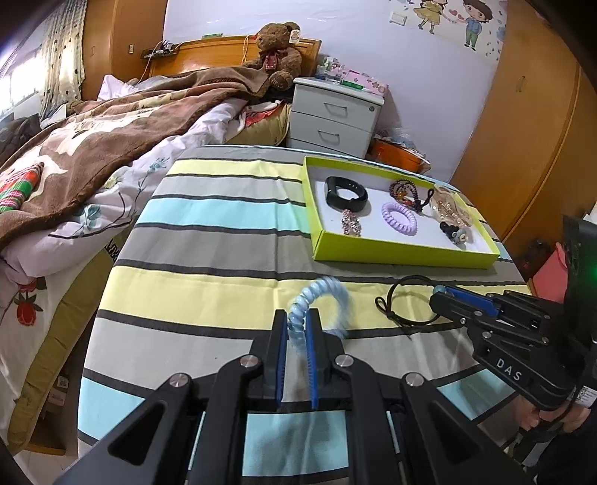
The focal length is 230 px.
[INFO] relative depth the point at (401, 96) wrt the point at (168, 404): 970 mm
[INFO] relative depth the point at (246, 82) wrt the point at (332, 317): 658 mm
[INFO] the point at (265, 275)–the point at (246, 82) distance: 1072 mm
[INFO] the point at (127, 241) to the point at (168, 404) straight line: 196 mm
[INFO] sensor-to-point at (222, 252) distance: 196 mm
